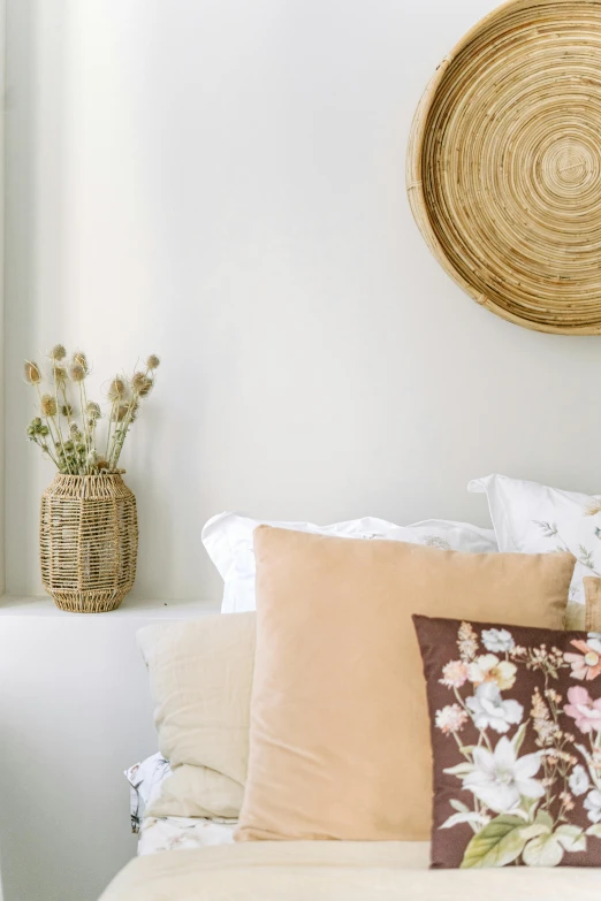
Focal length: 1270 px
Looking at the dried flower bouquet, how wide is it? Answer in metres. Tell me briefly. 0.23 m
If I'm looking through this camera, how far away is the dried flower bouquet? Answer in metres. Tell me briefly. Its depth is about 2.43 m.
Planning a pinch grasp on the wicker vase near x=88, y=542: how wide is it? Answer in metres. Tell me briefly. About 0.18 m, judging by the image.
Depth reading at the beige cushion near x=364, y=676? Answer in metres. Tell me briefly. I'd say 1.90 m.
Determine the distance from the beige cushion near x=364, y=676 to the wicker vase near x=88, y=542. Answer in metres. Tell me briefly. Around 0.67 m, point to point.
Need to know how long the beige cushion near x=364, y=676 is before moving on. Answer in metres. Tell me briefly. It's 0.51 m long.
